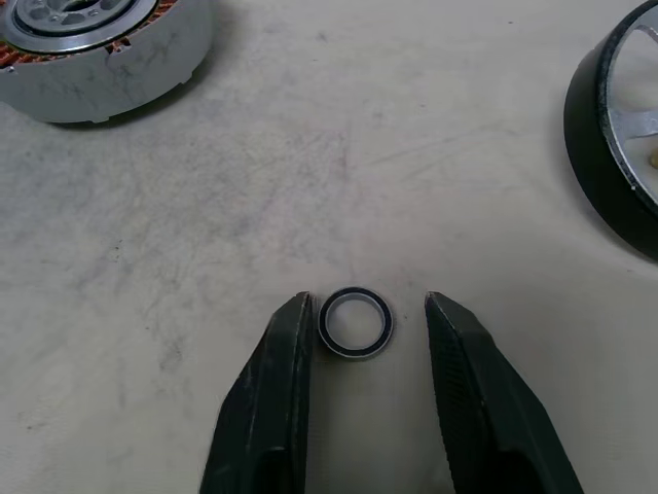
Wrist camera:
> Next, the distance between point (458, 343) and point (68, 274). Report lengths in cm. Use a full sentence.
The real-world distance between point (458, 343) and point (68, 274) is approximately 10.8 cm.
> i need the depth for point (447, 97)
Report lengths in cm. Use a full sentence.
Along the camera's viewing axis, point (447, 97) is 14.2 cm out.
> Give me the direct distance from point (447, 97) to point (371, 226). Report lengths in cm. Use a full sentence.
Going straight from point (447, 97) to point (371, 226) covers 5.9 cm.
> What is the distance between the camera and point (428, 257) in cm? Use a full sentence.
Measured from the camera, point (428, 257) is 11.5 cm away.
